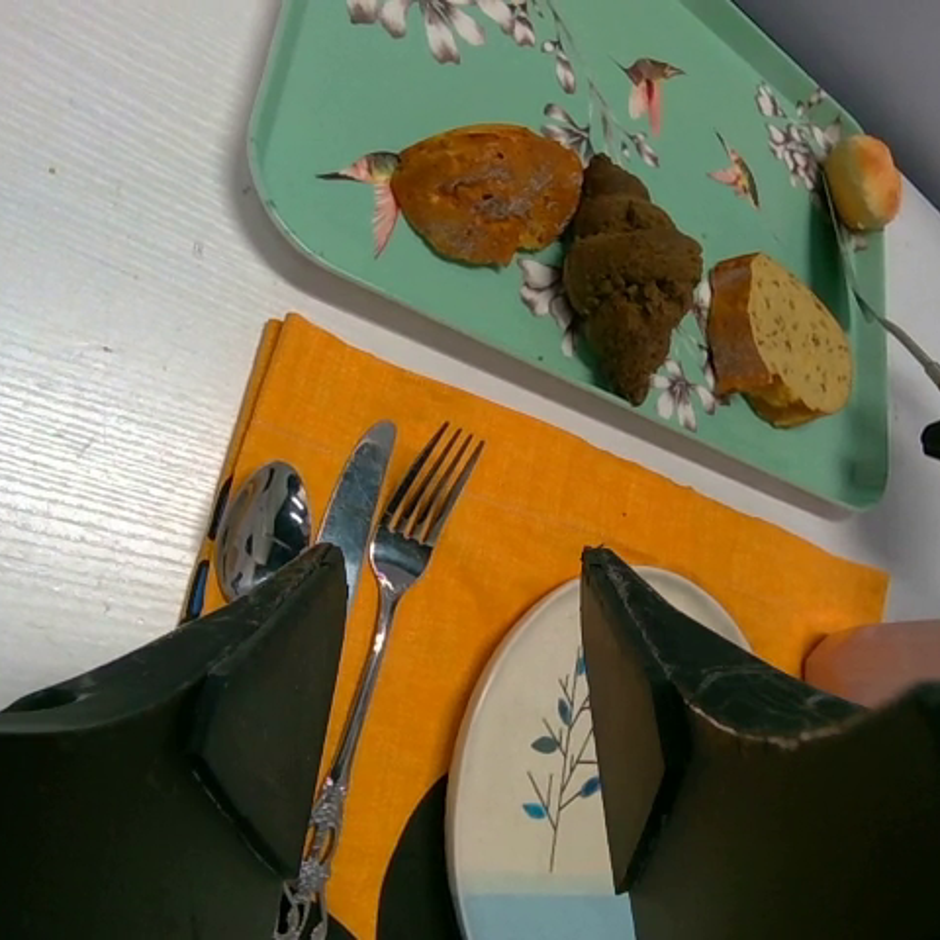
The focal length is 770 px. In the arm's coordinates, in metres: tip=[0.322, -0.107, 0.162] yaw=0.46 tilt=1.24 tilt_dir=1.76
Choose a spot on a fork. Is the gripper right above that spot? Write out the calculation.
Fork: pixel (390, 568)
Where the gripper would land: (213, 614)
Error right in the image ≈ 0.066 m
Error up in the image ≈ 0.021 m
Image right, in the arm's axes = (cos(yaw), sin(yaw)) = (cos(0.46), sin(0.46)) = (0.896, 0.444)
Image up, in the arm's axes = (-sin(yaw), cos(yaw)) = (-0.444, 0.896)
Move = error right × image right + error up × image up = 0.066 × (0.896, 0.444) + 0.021 × (-0.444, 0.896) = (0.050, 0.048) m
Goal = tip + move = (0.322, -0.107) + (0.050, 0.048) = (0.372, -0.059) m
Distance to move = √(0.050² + 0.048²) = 0.069 m
Lined up (within 0.02 m)? 0.069 ≥ 0.02, so no
